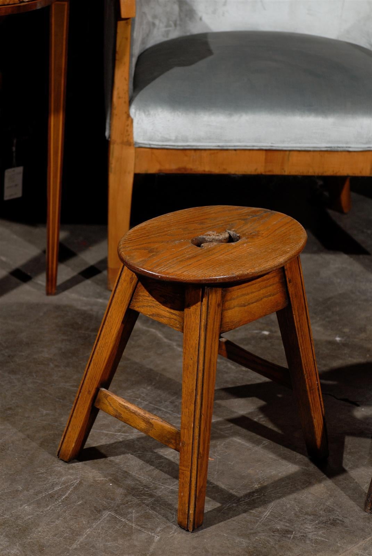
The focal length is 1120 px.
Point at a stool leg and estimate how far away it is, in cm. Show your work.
Position in the image: (198, 399)
Endpoints: (189, 529), (204, 287)
Size in the image = sqrt((204 - 189)**2 + (529 - 287)**2) = 242 px
Physical size ~ 37.3 cm
Distance = focal length * physical size / size in the image = 1120 * 37.3 / 242 = 172.6 cm
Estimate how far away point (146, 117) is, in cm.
235.0
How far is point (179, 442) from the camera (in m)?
1.76
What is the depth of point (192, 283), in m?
1.65
